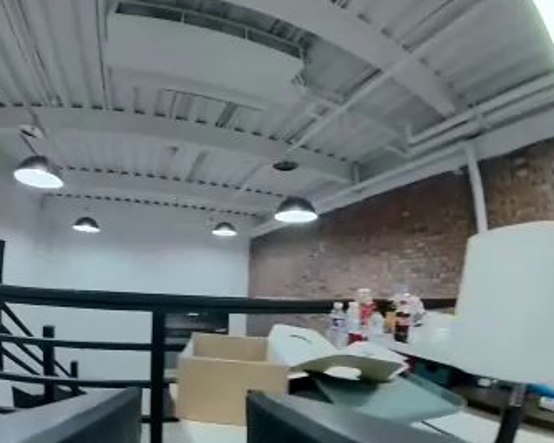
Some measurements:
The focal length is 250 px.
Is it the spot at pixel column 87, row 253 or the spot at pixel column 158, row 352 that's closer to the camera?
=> The spot at pixel column 158, row 352 is nearer the lens.
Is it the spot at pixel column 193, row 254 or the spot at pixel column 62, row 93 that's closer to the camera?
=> The spot at pixel column 62, row 93 is nearer the lens.
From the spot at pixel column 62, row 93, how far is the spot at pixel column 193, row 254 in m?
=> About 4.25 m apart.
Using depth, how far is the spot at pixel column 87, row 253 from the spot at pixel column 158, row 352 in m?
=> Just about 4.85 m.
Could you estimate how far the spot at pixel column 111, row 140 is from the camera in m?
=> It's roughly 2.88 m from the lens.
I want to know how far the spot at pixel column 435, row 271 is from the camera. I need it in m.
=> Maybe 2.74 m.
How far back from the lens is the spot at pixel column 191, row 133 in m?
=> Close to 2.77 m.
